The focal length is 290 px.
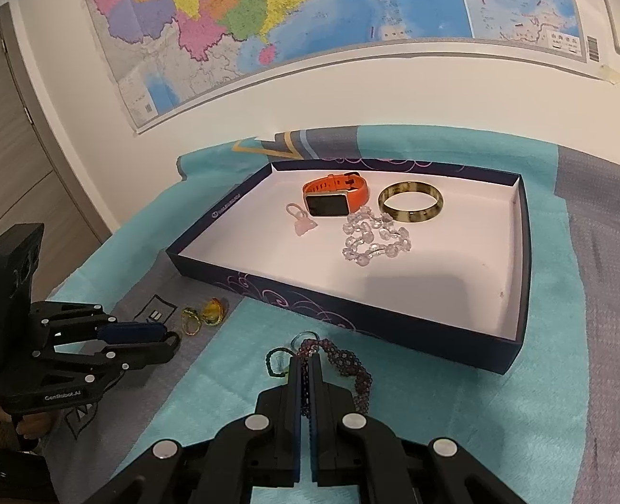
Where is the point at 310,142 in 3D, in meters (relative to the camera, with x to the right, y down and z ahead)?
(0.001, -0.160, 0.407)

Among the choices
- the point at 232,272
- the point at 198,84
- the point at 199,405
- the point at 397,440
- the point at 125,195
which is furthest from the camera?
the point at 125,195

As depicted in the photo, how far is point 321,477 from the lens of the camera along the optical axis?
0.058 m

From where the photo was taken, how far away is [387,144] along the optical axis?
0.346m

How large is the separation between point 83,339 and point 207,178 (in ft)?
1.356

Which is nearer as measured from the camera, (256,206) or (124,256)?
(256,206)

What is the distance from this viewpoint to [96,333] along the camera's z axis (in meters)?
0.192

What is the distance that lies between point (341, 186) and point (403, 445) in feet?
0.928

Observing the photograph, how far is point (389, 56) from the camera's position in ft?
0.942

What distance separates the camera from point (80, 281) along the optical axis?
369mm

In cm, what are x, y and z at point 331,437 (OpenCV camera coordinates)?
(0.6, 5.0, 6.9)

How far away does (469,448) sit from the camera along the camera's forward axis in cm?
10.1

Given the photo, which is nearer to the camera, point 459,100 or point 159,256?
point 459,100

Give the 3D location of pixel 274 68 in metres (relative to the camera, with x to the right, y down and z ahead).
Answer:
(-0.049, -0.275, 0.373)

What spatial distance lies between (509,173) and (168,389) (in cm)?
33.7

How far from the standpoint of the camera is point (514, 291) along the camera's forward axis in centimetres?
15.7

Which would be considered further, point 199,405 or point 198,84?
point 198,84

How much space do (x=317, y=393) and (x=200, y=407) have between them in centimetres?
11.4

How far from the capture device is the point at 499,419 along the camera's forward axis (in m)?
0.106

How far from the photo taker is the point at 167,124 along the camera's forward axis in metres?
0.573

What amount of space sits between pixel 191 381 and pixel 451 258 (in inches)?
8.19

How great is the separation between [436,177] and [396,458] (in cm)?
26.6

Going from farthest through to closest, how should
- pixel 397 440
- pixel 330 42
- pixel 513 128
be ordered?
1. pixel 330 42
2. pixel 513 128
3. pixel 397 440
